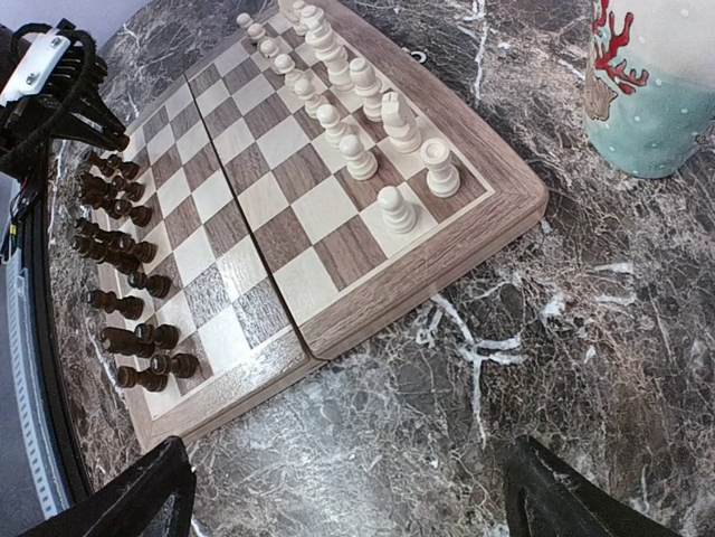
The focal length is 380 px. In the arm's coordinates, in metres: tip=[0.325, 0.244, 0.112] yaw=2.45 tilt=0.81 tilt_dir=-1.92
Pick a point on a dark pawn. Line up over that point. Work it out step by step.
Dark pawn: pixel (130, 377)
Where the gripper would land: (412, 425)
Offset right in the picture ≈ -0.151 m
Offset up in the picture ≈ 0.019 m
Picture right, in the arm's axes = (cos(yaw), sin(yaw)) = (cos(2.45), sin(2.45)) = (-0.770, 0.638)
Picture up, in the arm's axes = (-sin(yaw), cos(yaw)) = (-0.638, -0.770)
Move = offset right × picture right + offset up × picture up = -0.151 × (-0.770, 0.638) + 0.019 × (-0.638, -0.770) = (0.104, -0.111) m
New position = tip + move = (0.325, 0.244) + (0.104, -0.111) = (0.429, 0.133) m
Length of the move = √(0.104² + (-0.111)²) = 0.152 m
Lined up to begin with (within 0.02 m)? 0.152 ≥ 0.02, so no
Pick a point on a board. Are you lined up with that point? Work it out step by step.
Board: pixel (282, 257)
Where the gripper would land: (412, 425)
Offset right in the picture ≈ -0.064 m
Offset up in the picture ≈ 0.090 m
Picture right, in the arm's axes = (cos(yaw), sin(yaw)) = (cos(2.45), sin(2.45)) = (-0.770, 0.638)
Picture up, in the arm's axes = (-sin(yaw), cos(yaw)) = (-0.638, -0.770)
Move = offset right × picture right + offset up × picture up = -0.064 × (-0.770, 0.638) + 0.090 × (-0.638, -0.770) = (-0.008, -0.110) m
New position = tip + move = (0.325, 0.244) + (-0.008, -0.110) = (0.317, 0.134) m
Length of the move = √((-0.008)² + (-0.110)²) = 0.110 m
Lined up (within 0.02 m)? 0.110 ≥ 0.02, so no
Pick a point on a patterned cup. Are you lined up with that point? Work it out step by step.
Patterned cup: pixel (629, 64)
Where the gripper would land: (412, 425)
Offset right in the picture ≈ 0.116 m
Offset up in the picture ≈ 0.134 m
Picture right, in the arm's axes = (cos(yaw), sin(yaw)) = (cos(2.45), sin(2.45)) = (-0.770, 0.638)
Picture up, in the arm's axes = (-sin(yaw), cos(yaw)) = (-0.638, -0.770)
Move = offset right × picture right + offset up × picture up = 0.116 × (-0.770, 0.638) + 0.134 × (-0.638, -0.770) = (-0.175, -0.029) m
New position = tip + move = (0.325, 0.244) + (-0.175, -0.029) = (0.150, 0.215) m
Length of the move = √((-0.175)² + (-0.029)²) = 0.177 m
Lined up (within 0.02 m)? 0.177 ≥ 0.02, so no
